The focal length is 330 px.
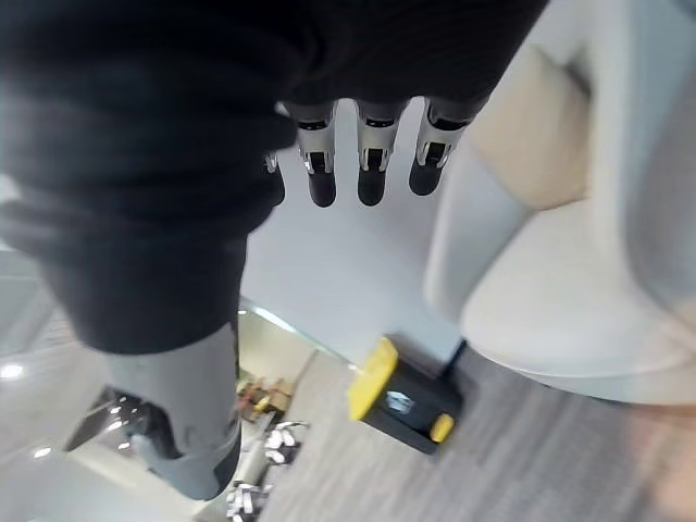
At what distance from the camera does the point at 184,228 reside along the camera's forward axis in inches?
2.36

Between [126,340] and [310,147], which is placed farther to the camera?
[310,147]

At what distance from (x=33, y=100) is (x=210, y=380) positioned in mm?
77

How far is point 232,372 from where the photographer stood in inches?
4.23

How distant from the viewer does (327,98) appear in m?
0.080

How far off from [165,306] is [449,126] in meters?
0.115

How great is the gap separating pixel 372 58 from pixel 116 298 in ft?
0.232

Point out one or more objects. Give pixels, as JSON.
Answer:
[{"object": "trash can", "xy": [402, 396]}]

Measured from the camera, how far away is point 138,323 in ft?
0.227

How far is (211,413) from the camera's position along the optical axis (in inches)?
6.20

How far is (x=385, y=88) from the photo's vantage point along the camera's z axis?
0.077m

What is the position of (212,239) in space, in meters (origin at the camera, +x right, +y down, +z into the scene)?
(-0.025, -0.007, 0.065)

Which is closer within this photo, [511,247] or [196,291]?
[196,291]

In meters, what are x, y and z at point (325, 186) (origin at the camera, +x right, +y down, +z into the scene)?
(-0.007, -0.047, 0.174)

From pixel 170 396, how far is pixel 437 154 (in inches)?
5.43

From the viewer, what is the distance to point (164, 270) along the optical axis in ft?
0.210

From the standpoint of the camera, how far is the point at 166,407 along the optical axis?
3.65 inches

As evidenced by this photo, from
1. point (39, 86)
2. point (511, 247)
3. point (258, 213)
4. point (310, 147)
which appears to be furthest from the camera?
point (511, 247)
